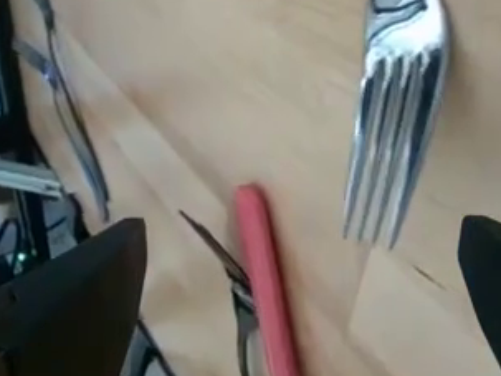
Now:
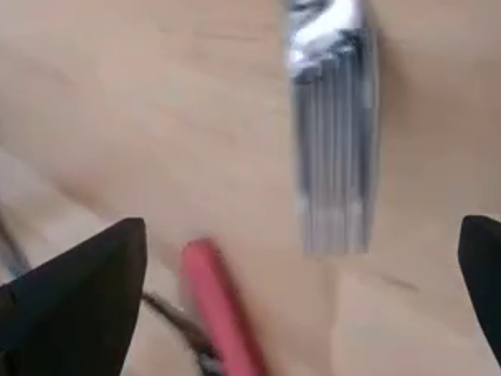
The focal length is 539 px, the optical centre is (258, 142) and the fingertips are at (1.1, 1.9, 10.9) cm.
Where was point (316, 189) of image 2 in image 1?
[363, 184]
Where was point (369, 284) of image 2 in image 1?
[395, 261]
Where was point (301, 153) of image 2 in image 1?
[358, 147]
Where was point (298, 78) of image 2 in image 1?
[368, 78]
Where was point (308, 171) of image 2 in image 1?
[360, 166]
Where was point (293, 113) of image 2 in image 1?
[359, 105]
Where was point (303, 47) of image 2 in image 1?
[380, 47]
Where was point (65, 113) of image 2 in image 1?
[149, 37]
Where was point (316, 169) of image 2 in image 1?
[368, 166]
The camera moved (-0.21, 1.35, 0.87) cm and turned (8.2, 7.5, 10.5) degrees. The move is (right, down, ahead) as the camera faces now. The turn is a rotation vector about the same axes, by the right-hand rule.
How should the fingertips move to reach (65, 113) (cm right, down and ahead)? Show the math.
In image 1: (149, 37)
Lens distortion: small
Corrected for the turn = (149, 37) rotated by (-8.2, -7.5, -10.5) degrees = (65, 141)
Parallax in y = 141 − 113 = 28 px
Pixels from centre = 141 − 142 = -1 px
Depth = (focal length × move down − pixels from centre × move ahead) / parallax = (539 × 1.35 − (-1) × 0.87) / 28 = (727.65 − (-0.87)) / 28 = 728.52 / 28 = 26.0 cm
Right of the camera = (x − centre x) × depth / focal length = (65 − 258) × 26.0 / 539 = -9.3 cm
Down from the camera = (y − centre y) × depth / focal length = (113 − 142) × 26.0 / 539 = -1.4 cm
From the fingertips = (right, down, depth) − fingertips = (-9.3, -1.4, 26.0) − (1.1, 1.9, 10.9) = (-10.4, -3.3, 15.1) cm
Between the fingers? no
